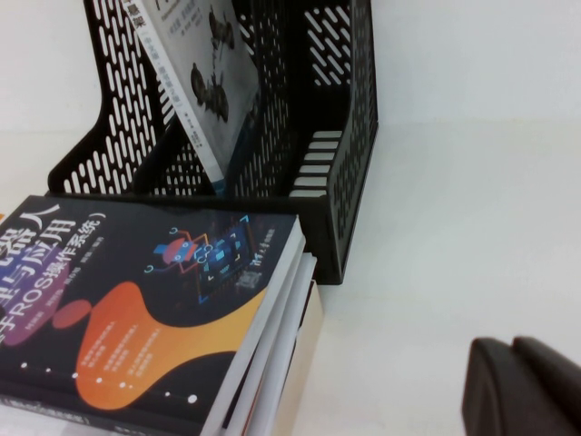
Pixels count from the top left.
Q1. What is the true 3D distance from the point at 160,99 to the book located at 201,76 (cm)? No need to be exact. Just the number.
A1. 14

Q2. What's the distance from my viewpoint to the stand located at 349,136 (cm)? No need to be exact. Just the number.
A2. 47

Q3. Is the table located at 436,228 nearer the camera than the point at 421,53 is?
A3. Yes

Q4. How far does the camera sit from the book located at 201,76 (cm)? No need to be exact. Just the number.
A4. 48

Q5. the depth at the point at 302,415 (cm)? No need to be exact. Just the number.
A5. 37

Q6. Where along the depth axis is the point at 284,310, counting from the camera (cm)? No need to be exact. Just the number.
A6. 37

